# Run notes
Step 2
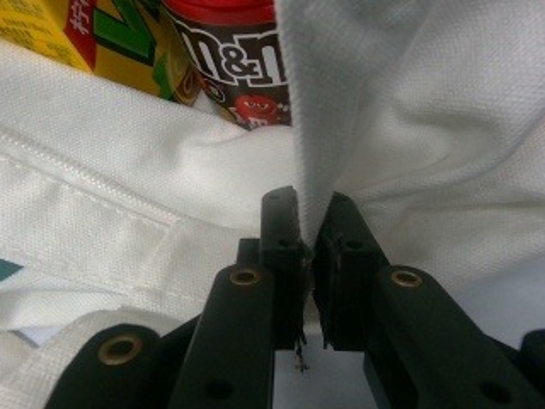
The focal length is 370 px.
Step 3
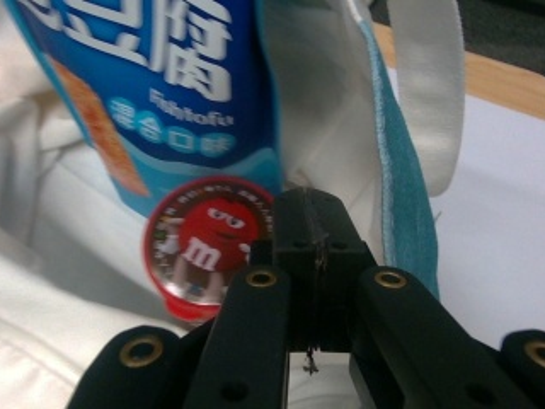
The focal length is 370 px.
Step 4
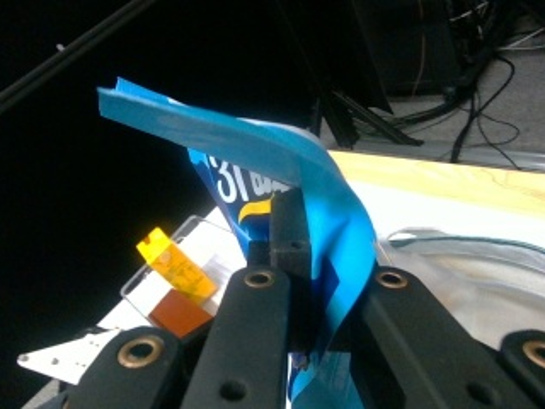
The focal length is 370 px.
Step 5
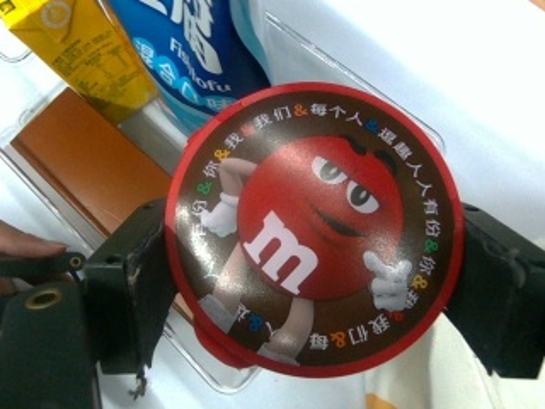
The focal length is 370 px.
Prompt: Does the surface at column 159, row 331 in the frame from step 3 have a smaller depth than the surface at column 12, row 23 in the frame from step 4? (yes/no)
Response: Yes

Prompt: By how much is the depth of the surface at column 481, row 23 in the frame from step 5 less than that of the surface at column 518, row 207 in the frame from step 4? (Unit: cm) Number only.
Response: 14.0

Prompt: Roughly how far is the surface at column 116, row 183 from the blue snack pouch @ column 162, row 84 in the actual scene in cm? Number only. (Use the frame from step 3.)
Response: 11.3

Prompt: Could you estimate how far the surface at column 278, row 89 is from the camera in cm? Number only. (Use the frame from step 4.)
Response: 160.5

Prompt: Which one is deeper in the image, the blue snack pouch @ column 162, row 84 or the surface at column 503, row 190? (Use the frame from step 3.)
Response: surface at column 503, row 190

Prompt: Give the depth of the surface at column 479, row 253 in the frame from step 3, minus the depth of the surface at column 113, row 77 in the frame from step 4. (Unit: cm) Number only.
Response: -93.7

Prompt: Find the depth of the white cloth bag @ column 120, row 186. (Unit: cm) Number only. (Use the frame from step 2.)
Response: 11.0

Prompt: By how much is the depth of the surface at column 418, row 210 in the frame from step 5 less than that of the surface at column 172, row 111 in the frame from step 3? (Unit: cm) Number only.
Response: 6.0

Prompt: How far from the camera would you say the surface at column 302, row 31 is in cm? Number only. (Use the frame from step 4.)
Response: 148.0

